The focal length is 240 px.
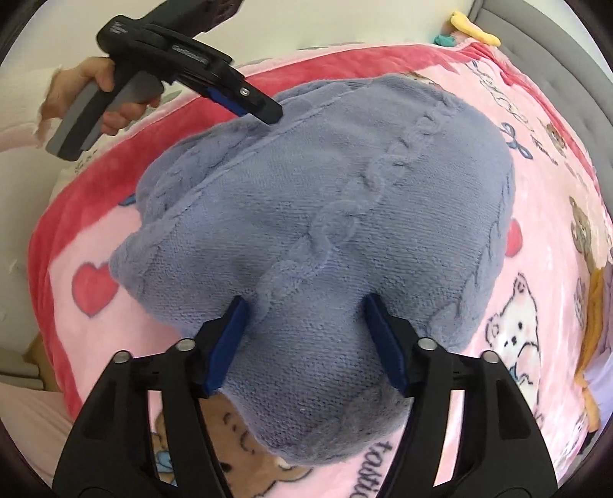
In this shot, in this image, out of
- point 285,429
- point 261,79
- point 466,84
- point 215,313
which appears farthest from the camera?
point 466,84

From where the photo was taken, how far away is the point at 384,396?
7.2cm

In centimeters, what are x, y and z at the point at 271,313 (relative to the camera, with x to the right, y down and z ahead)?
(-1.4, 2.9, 9.5)

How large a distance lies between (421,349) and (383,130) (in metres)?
0.127

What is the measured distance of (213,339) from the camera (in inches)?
2.89

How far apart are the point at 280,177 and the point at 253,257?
0.150 ft

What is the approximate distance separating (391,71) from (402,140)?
1.342 feet

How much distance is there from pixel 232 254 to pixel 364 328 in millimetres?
67

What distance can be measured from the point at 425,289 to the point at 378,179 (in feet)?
0.194

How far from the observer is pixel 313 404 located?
0.075m

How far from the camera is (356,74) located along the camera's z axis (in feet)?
1.159

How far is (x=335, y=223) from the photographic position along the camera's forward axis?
0.106 meters

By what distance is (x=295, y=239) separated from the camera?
10.6 cm

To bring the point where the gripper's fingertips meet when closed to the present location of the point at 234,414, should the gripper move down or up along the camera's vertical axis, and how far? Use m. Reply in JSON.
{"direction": "down", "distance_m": 0.103}

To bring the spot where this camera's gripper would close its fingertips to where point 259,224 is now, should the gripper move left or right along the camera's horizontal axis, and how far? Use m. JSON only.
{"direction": "left", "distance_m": 0.022}

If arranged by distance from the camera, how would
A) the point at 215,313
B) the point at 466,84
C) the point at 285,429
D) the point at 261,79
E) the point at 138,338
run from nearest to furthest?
the point at 285,429 → the point at 215,313 → the point at 138,338 → the point at 261,79 → the point at 466,84

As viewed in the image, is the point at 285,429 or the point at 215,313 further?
the point at 215,313

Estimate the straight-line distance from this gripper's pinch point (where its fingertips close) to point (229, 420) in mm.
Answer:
126

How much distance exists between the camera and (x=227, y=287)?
0.336 feet

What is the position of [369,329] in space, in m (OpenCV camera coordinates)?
(0.026, 0.035, 0.088)

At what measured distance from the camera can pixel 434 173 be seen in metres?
0.114

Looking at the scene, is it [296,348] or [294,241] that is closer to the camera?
[296,348]

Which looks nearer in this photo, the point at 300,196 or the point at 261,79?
the point at 300,196

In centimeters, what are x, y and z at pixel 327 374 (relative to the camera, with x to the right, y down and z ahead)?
(0.9, 4.9, 7.9)

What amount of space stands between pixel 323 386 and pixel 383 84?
228mm

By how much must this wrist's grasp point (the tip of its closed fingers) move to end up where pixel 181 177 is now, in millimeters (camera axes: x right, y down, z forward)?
(-92, -85, 24)

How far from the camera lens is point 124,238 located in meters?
0.205
